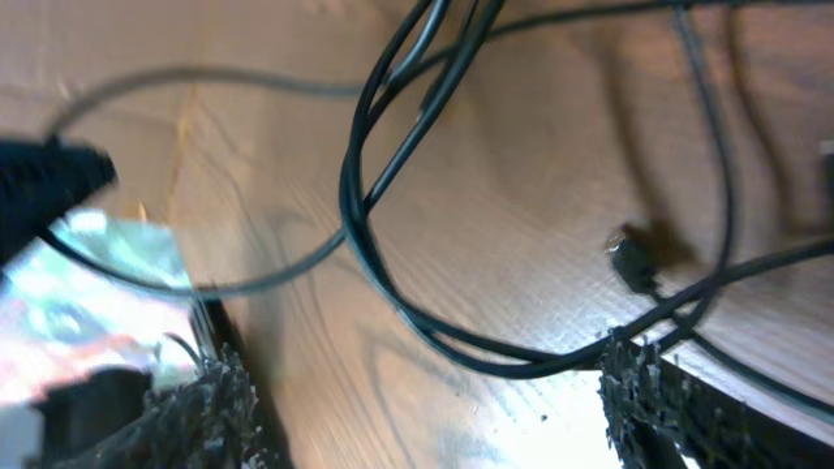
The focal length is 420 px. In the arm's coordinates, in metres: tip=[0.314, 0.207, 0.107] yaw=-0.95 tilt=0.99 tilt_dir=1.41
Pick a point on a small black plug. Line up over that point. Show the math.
Small black plug: at (635, 269)
Going straight down, the gripper lands at: (624, 357)
Offset right in the image: about 0.010 m
Offset up in the image: about 0.035 m
Image right, in the arm's axes = (cos(yaw), sin(yaw)) = (cos(-0.95), sin(-0.95)) = (0.582, -0.813)
Image up, in the arm's axes = (-sin(yaw), cos(yaw)) = (0.813, 0.582)
Move = offset right * image right + offset up * image up = 0.010 * (0.582, -0.813) + 0.035 * (0.813, 0.582) = (0.034, 0.012) m
Goal = tip + move = (0.314, 0.207) + (0.034, 0.012) = (0.348, 0.219) m
Length of the move = sqrt(0.034^2 + 0.012^2) = 0.036 m
Lined up already (within 0.02 m)? 0.036 >= 0.02, so no
